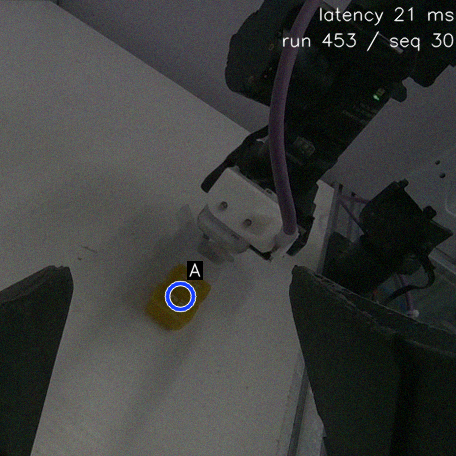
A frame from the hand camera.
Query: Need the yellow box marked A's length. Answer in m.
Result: around 0.060 meters
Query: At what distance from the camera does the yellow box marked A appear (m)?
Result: 0.337 meters from the camera.
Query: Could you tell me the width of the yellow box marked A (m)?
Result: About 0.041 meters, judging by the image.
